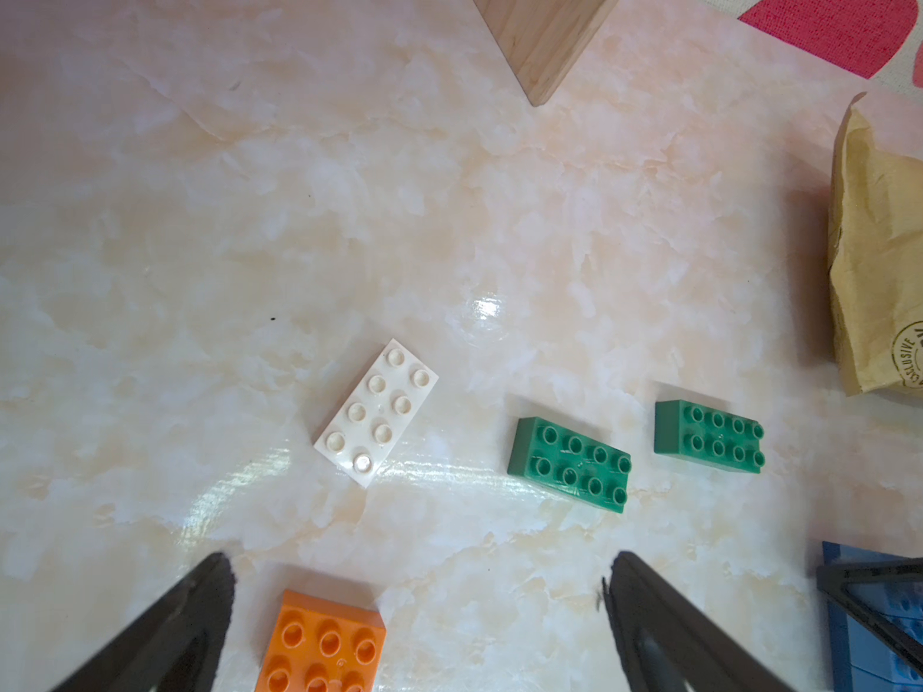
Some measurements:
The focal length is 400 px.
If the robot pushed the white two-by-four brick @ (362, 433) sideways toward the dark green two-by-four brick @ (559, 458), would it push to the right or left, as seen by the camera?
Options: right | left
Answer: right
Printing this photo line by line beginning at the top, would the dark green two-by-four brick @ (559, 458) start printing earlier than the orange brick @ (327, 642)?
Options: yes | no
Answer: yes
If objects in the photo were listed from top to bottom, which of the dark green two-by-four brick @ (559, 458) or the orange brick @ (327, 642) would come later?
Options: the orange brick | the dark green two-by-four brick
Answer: the orange brick
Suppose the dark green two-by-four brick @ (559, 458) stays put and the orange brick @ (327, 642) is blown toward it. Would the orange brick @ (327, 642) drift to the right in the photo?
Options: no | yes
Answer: yes
